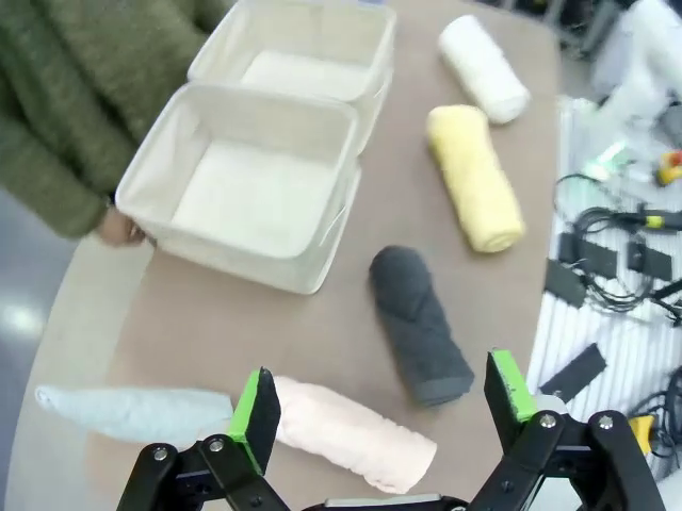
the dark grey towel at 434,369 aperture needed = 7.4cm
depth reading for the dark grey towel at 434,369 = 43.0cm
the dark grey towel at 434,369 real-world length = 20.4cm
